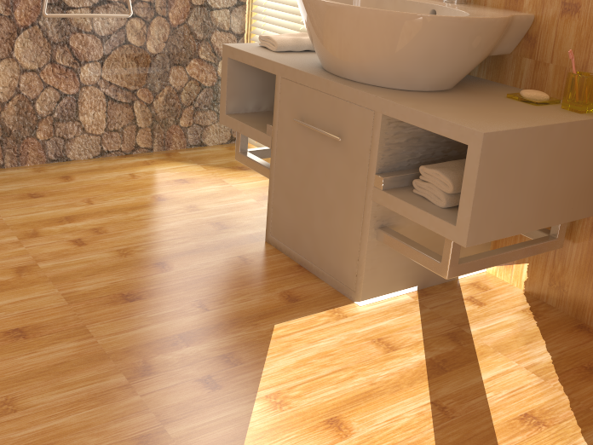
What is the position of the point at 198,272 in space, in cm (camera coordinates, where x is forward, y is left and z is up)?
(216, 28, -14)

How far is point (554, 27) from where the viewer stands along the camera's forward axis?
1970 mm

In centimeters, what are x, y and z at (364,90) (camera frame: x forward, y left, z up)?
(190, -17, 33)

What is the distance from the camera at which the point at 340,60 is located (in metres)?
1.99

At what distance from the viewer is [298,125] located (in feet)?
7.05

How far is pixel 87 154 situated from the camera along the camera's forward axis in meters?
3.00

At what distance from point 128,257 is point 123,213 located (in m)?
0.35

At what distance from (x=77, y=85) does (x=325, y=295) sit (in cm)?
141

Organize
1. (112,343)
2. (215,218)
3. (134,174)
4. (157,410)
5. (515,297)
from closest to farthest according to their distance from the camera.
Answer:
(157,410)
(112,343)
(515,297)
(215,218)
(134,174)

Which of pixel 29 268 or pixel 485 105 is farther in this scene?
pixel 29 268

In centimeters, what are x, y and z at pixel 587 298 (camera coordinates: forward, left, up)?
(203, -78, -20)

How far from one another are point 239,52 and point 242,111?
23cm

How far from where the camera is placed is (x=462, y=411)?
1635 millimetres

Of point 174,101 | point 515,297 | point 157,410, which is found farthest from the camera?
point 174,101

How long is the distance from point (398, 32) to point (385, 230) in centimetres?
50

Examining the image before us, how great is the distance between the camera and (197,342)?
1.82 meters

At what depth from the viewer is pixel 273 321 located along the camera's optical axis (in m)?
1.93

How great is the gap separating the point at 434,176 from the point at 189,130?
162 centimetres

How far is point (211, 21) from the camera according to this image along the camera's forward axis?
3.09 metres

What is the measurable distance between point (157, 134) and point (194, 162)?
20cm

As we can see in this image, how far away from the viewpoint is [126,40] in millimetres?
2917

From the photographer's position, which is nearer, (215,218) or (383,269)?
(383,269)

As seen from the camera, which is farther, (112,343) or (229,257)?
(229,257)
